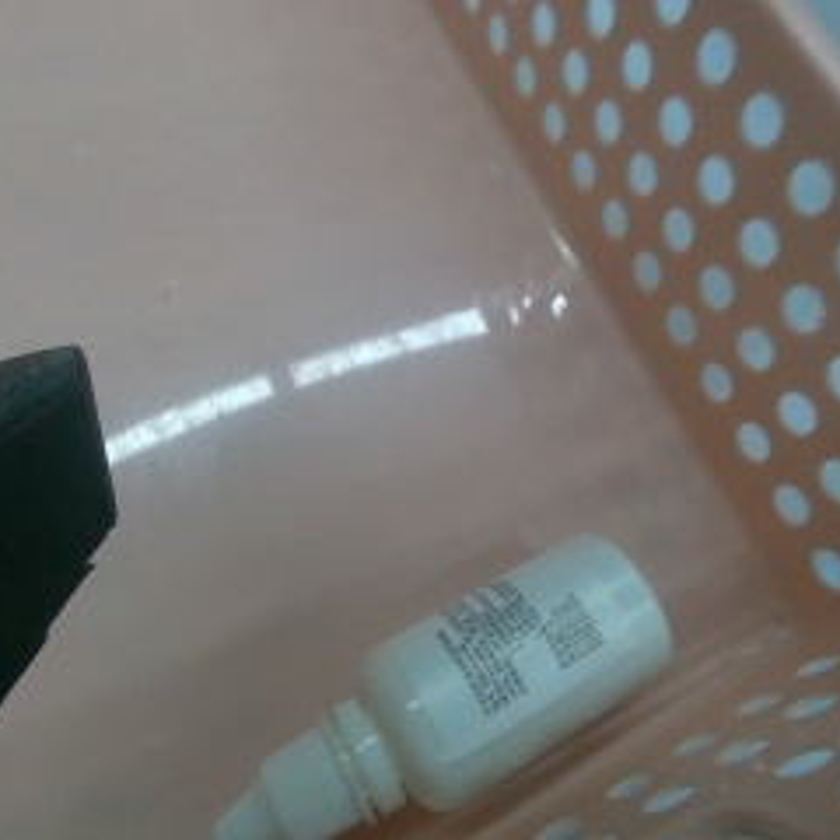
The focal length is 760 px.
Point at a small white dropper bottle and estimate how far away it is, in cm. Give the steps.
Pixel: (519, 673)
Endpoints: (385, 642), (486, 789)
Size in pixels = √((486 - 385)² + (789 - 642)²) = 178 px
True size ≈ 2.9 cm
Distance from the camera = focal length × true size / size in pixels = 760 × 2.9 / 178 = 12.4 cm
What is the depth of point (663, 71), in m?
0.15
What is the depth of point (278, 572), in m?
0.16
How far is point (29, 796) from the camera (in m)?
0.14
